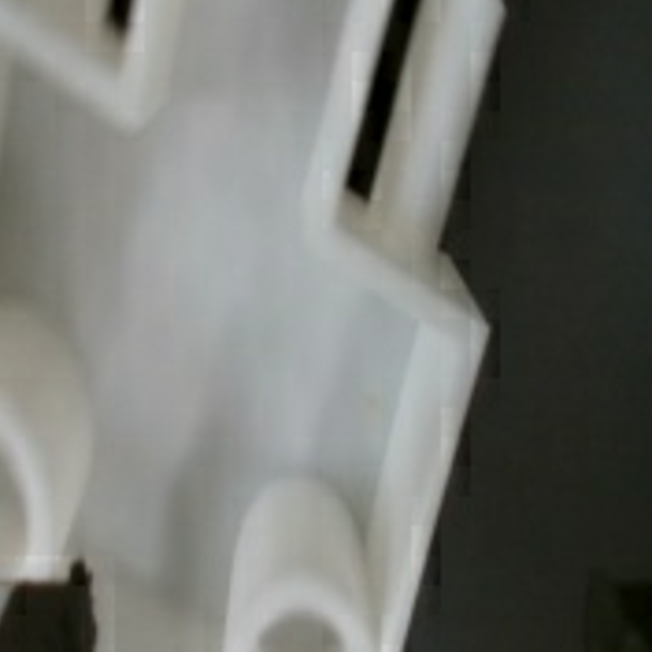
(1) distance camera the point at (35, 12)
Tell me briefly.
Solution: About 9.7 cm.
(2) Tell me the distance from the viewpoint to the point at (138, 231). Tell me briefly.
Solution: Estimated at 12.7 cm.
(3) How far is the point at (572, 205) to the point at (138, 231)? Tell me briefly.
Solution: roughly 9.8 cm
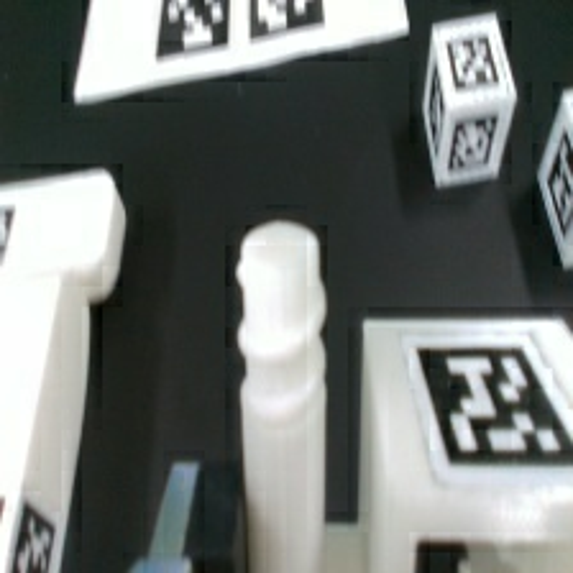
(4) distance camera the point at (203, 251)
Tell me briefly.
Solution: About 21.0 cm.
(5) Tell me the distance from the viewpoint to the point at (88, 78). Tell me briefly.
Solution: Estimated at 26.4 cm.
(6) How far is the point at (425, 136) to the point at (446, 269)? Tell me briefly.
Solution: roughly 4.8 cm
